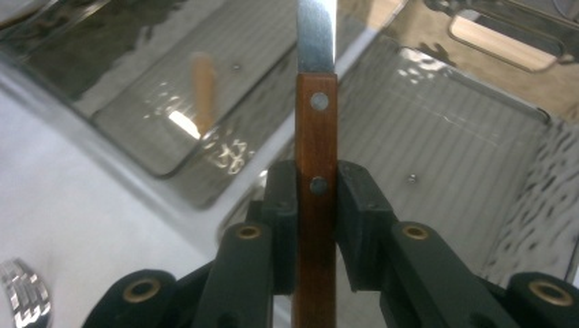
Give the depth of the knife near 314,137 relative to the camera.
3.3 inches.
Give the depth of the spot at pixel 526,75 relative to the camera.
9.8 inches.
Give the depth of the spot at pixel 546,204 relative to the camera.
7.5 inches.
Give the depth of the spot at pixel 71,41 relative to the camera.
8.9 inches.
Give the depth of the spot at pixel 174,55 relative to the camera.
11.9 inches.
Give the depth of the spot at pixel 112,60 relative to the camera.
10.3 inches.
